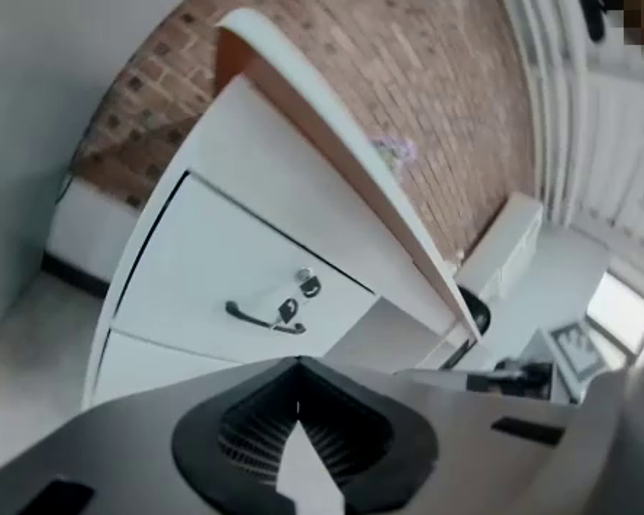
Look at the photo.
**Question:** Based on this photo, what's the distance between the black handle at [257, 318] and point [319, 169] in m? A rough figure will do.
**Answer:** 0.18 m

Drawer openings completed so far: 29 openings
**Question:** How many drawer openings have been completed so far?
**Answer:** 29 openings

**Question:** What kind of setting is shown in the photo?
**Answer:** It is an indoor room with a brick wall and white furniture.

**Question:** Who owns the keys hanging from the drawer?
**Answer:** The photo can't tell us who owns the keys.

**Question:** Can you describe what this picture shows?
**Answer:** A tilted, wide-angle view shows a gripper in front of a white drawer with keys hanging from its lock, with a brick wall behind.

